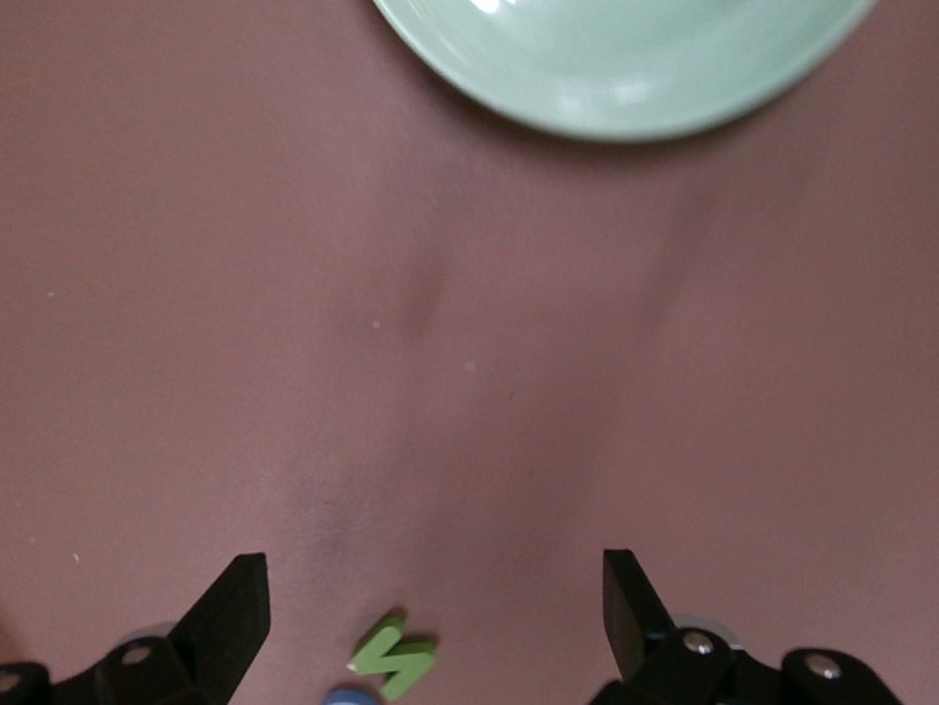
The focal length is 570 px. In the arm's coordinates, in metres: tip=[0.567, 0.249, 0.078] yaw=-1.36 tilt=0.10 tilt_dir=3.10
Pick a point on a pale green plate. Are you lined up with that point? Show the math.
Pale green plate: at (594, 69)
Spot straight below the gripper: (450, 454)
Offset right in the picture ≈ 0.056 m
Offset up in the picture ≈ 0.150 m
Picture right, in the arm's axes = (cos(yaw), sin(yaw)) = (cos(-1.36), sin(-1.36)) = (0.209, -0.978)
Picture up, in the arm's axes = (-sin(yaw), cos(yaw)) = (0.978, 0.209)
Move = offset right · picture right + offset up · picture up = 0.056 · (0.209, -0.978) + 0.150 · (0.978, 0.209) = (0.158, -0.023) m
New position = tip + move = (0.567, 0.249) + (0.158, -0.023) = (0.725, 0.226) m
Distance to move = √(0.158² + (-0.023)²) = 0.160 m
Lined up (within 0.02 m)? 0.160 ≥ 0.02, so no
